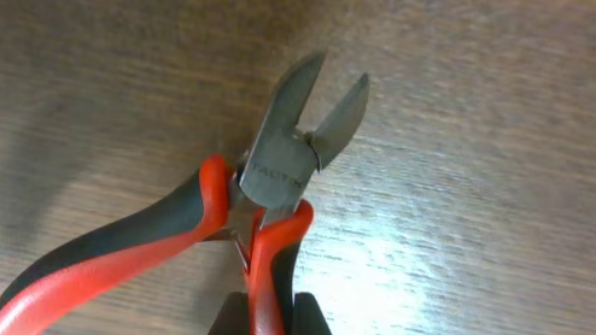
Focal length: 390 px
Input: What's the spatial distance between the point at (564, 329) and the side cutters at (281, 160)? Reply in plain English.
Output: The distance separating the point at (564, 329) and the side cutters at (281, 160) is roughly 117 millimetres.
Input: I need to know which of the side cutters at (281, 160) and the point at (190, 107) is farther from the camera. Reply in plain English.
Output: Ranking the side cutters at (281, 160) and the point at (190, 107) by depth, the farther comes out as the point at (190, 107).
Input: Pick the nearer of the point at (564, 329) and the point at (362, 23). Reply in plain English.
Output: For the point at (564, 329) versus the point at (362, 23), closer to the camera is the point at (362, 23).
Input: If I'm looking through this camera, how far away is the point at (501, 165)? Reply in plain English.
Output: The range from the camera to the point at (501, 165) is 108 millimetres.
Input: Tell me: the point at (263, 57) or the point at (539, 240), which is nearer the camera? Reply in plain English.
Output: Between the point at (263, 57) and the point at (539, 240), the one more in the foreground is the point at (263, 57).
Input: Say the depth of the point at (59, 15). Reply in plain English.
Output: Measured from the camera, the point at (59, 15) is 87 millimetres away.
